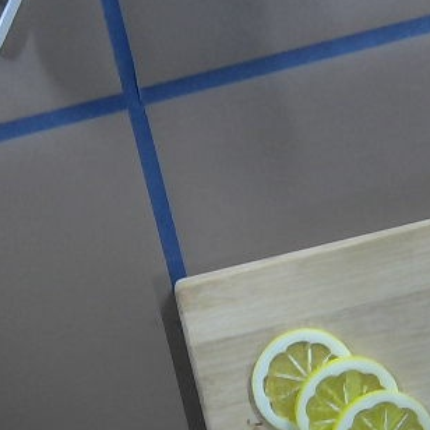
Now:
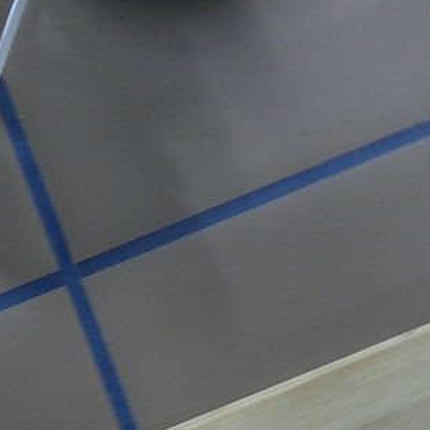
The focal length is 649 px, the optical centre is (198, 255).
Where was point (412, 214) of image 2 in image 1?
out of view
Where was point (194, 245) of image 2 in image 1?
[269, 86]
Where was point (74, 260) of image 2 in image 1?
[140, 84]
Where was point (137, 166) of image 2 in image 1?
out of view
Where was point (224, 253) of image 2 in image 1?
[298, 99]
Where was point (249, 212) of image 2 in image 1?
[331, 60]
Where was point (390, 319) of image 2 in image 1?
out of view
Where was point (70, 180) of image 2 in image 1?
out of view
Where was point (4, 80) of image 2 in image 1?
out of view
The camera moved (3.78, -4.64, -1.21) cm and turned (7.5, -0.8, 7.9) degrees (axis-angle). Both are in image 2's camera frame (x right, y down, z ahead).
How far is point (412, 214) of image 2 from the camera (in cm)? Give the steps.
Match in image 1: out of view, so can't triangulate
Depth by eye ≈ 39.5 cm
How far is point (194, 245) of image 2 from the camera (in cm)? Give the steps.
Match in image 1: (269, 86)
Lens distortion: small
Without the rotation = (269, 86) rotated by (-7.5, 0.8, -7.9) degrees = (259, 165)
Disparity in y = 165 − 245 = -80 px
Pixels from centre = 165 − 255 = -90 px
Depth = (focal length × move down − pixels from centre × move ahead) / disparity = (649 × (-4.64) − (-90) × (-1.21)) / (-80) = (-3011.36 − 108.9) / (-80) = -3120.26 / (-80) = 39.0 cm
